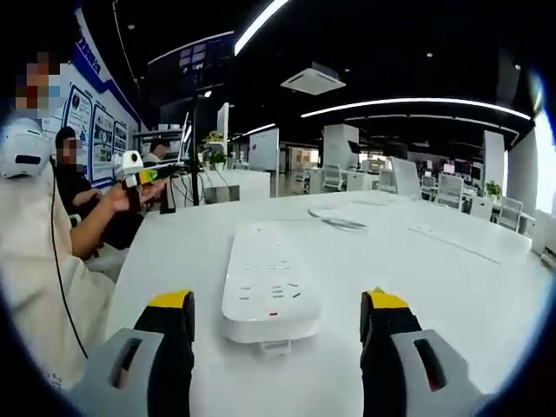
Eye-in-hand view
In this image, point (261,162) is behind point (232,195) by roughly 63 centimetres.
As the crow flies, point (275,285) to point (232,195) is 205 centimetres.
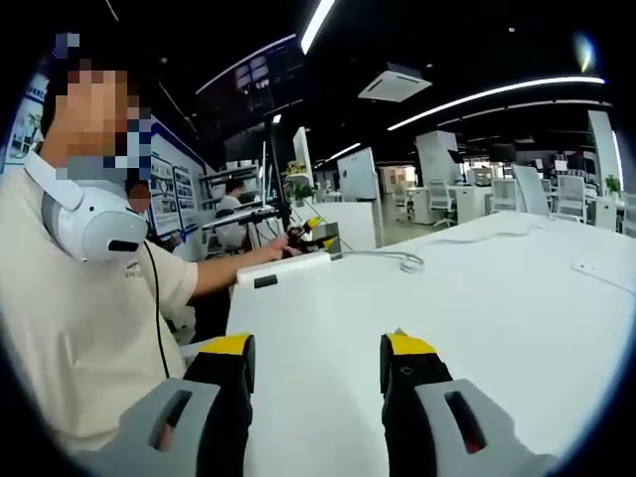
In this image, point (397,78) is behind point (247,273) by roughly 168 centimetres.
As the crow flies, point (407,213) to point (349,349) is 481 centimetres.
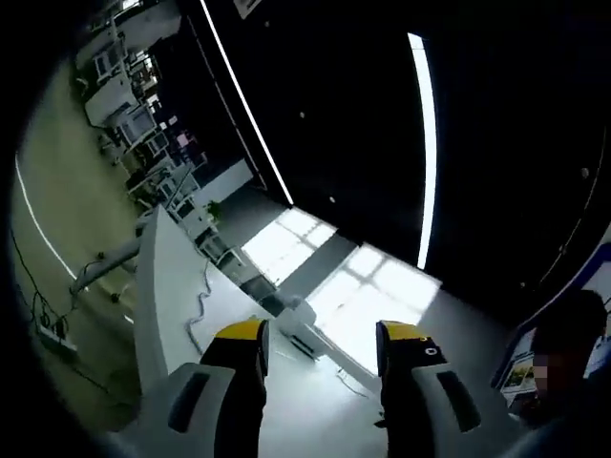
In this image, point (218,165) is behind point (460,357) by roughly 341 centimetres.
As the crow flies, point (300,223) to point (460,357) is 394 centimetres.
